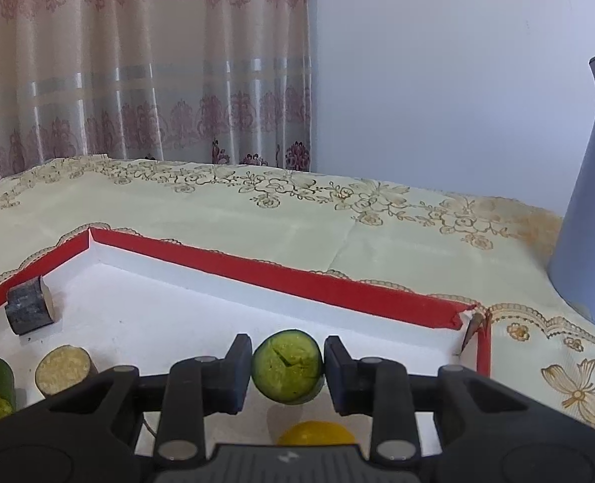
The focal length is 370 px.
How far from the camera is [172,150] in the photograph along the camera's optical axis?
961 millimetres

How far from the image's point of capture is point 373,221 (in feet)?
1.283

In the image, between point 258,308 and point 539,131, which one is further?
point 539,131

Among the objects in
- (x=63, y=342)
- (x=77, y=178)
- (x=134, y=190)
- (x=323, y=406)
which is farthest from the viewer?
(x=77, y=178)

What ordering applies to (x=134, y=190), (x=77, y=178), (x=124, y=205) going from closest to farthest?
(x=124, y=205) → (x=134, y=190) → (x=77, y=178)

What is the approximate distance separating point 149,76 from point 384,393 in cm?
98.1

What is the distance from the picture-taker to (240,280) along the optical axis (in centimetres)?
25.4

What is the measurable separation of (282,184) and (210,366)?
404 millimetres

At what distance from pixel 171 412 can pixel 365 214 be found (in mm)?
359

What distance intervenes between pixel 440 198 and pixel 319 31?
0.902 metres

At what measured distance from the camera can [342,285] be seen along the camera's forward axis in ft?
0.749

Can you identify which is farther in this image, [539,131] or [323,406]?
[539,131]

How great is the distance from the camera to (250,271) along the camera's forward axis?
24.9cm

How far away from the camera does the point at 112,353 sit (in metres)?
0.211

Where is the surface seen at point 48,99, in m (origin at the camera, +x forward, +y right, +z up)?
(0.731, -0.619, 0.363)

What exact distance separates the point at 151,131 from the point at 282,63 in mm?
508

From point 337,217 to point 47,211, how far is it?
1.255 feet

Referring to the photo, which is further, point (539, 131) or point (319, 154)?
point (319, 154)

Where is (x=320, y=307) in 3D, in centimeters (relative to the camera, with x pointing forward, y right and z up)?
(23.5, 1.5, -4.2)

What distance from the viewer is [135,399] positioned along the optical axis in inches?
3.04

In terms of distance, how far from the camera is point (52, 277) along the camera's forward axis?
0.852ft

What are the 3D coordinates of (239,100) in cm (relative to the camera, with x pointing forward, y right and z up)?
(110.9, -17.9, 44.5)

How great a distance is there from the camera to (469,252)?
0.336m
